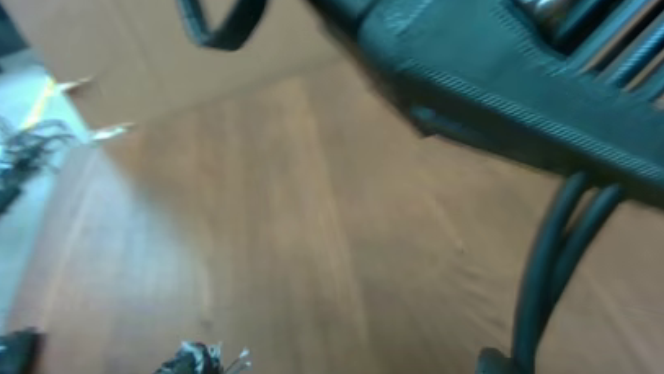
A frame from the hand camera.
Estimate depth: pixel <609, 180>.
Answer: Estimated at 7 cm.
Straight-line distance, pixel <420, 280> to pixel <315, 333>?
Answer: My estimate is 12 cm.
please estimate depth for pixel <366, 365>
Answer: Close to 49 cm.
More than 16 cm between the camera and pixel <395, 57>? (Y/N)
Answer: N
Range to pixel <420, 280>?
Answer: Maybe 55 cm.
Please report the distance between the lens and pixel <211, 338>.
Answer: 56 cm.
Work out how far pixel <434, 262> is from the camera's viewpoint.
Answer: Somewhere near 56 cm.
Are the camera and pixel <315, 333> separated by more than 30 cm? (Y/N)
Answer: Y
